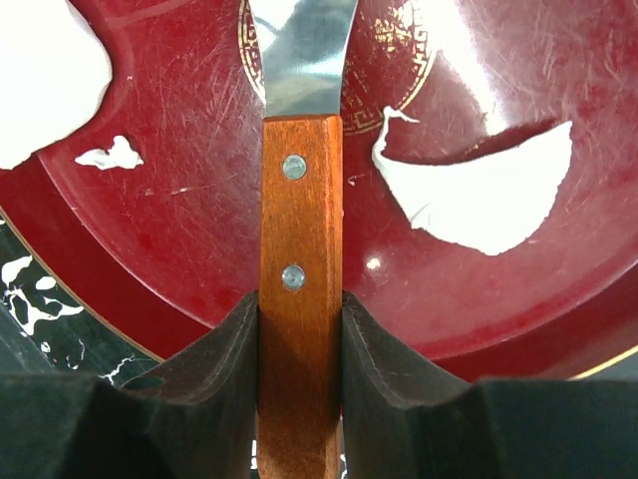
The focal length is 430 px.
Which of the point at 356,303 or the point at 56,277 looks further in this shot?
the point at 56,277

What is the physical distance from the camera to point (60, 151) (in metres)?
0.18

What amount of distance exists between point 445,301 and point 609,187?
0.07m

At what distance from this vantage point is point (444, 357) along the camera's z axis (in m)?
0.19

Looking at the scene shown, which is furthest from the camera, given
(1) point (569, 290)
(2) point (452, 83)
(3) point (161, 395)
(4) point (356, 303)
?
(1) point (569, 290)

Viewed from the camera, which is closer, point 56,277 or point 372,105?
point 372,105

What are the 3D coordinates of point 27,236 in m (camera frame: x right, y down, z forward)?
(-0.126, -0.001, 0.181)

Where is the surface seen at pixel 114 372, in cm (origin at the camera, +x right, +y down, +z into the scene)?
(-11.3, 7.4, 23.3)

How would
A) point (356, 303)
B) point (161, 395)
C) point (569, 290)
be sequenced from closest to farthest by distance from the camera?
point (161, 395) < point (356, 303) < point (569, 290)

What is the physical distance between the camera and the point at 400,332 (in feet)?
0.64

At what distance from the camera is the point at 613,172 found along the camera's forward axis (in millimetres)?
156

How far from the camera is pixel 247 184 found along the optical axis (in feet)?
0.58

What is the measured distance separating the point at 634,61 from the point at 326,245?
120 millimetres

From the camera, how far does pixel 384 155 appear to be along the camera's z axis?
0.543ft

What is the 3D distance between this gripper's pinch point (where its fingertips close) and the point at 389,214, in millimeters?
56

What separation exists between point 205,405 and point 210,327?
15.6 cm

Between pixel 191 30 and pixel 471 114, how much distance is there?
10.7 centimetres

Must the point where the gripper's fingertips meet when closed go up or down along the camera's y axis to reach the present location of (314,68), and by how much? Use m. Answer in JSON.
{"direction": "up", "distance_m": 0.068}

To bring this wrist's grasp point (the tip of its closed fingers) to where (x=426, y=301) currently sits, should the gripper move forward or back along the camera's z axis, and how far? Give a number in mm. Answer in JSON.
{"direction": "forward", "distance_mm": 39}

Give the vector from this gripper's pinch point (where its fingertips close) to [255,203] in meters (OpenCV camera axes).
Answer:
(-0.014, -0.034, 0.032)

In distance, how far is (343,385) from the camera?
0.12 meters

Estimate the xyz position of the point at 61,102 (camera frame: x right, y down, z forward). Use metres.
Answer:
(-0.101, -0.054, 0.166)

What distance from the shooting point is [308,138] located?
0.12m

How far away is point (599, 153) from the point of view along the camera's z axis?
15.5 centimetres

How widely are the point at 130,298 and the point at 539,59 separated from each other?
0.19 metres

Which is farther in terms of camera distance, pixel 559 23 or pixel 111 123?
pixel 111 123
